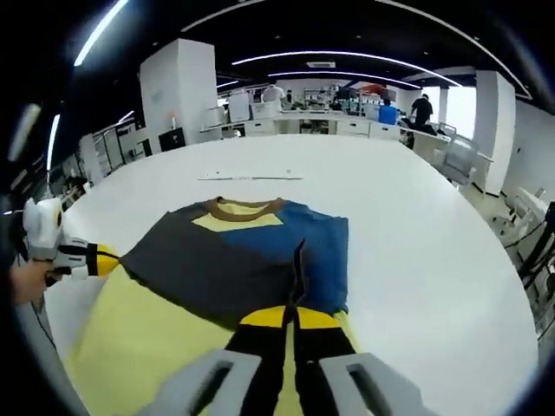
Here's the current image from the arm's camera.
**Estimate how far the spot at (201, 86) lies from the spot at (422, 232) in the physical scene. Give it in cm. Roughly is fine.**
I'd say 338 cm.

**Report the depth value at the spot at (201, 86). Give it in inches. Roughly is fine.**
Estimated at 85 in.

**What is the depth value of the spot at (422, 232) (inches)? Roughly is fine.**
It's roughly 9 in from the lens.

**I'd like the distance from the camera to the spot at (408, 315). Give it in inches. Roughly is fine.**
It's 5 in away.

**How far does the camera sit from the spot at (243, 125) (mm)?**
Looks like 2223 mm.

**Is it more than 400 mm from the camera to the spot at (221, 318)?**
Nope.

